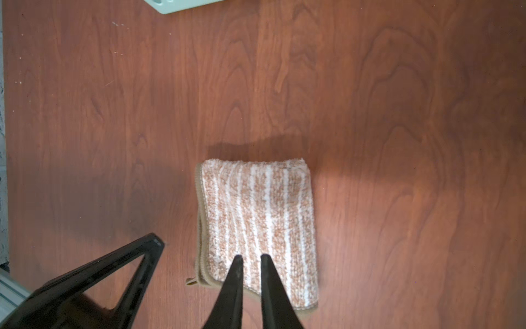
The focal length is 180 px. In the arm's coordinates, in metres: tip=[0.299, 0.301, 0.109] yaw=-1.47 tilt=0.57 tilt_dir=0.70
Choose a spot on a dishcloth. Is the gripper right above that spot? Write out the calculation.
Dishcloth: at (256, 215)
Spot straight below the gripper: (285, 225)
Offset right in the picture ≈ -0.024 m
Offset up in the picture ≈ 0.006 m
Picture right, in the arm's axes = (cos(yaw), sin(yaw)) = (cos(-1.47), sin(-1.47)) = (0.101, -0.995)
Picture up, in the arm's axes = (-sin(yaw), cos(yaw)) = (0.995, 0.101)
Move = offset right · picture right + offset up · picture up = -0.024 · (0.101, -0.995) + 0.006 · (0.995, 0.101) = (0.004, 0.024) m
New position = tip + move = (0.299, 0.301) + (0.004, 0.024) = (0.303, 0.325) m
Length of the move = √(0.004² + 0.024²) = 0.024 m
Lined up (within 0.02 m)? 0.024 ≥ 0.02, so no
